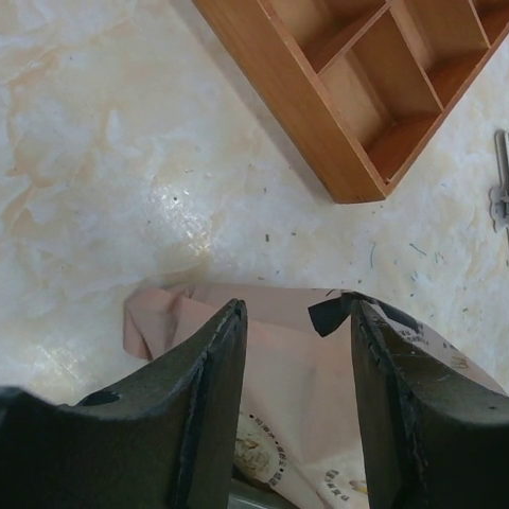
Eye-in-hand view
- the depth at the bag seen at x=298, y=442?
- 21.4 centimetres.
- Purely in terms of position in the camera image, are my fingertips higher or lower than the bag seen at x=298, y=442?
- Higher.
